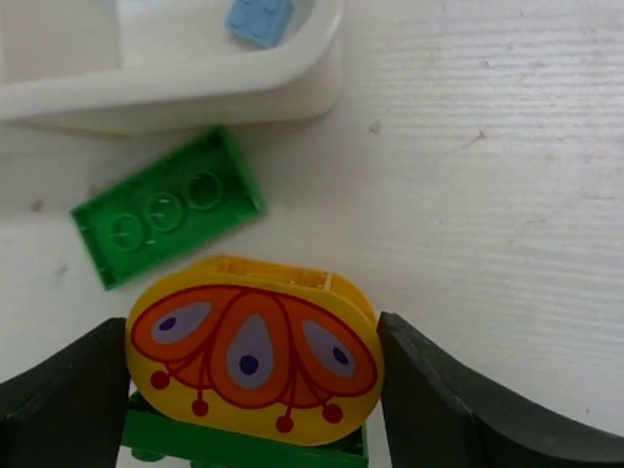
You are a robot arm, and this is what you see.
Operator: Let me know the depth of the point at (608, 428). Tell me briefly.
Robot: Looks like 0.181 m.
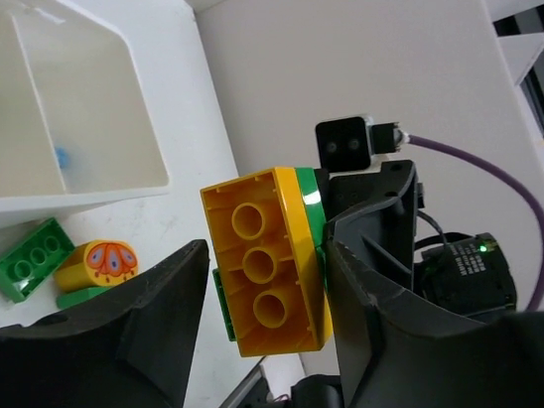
Operator: Let me know the depth of the point at (12, 131). Tell me briefly.
Robot: Looks like 0.257 m.
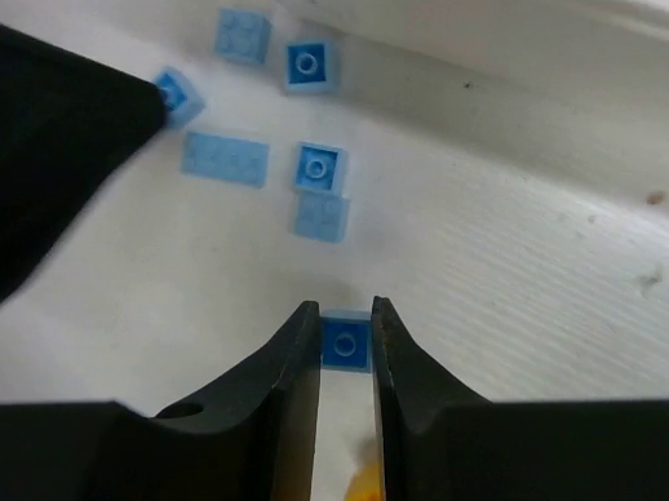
Operator: Let me know the depth of the point at (267, 288). Tell me briefly.
Robot: Looks like 0.189 m.
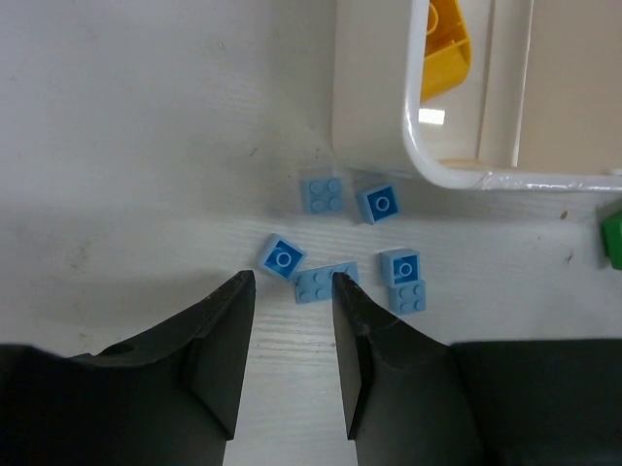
Operator: Let me know the depth of the point at (502, 102). Tell me briefly.
Robot: Looks like 0.191 m.
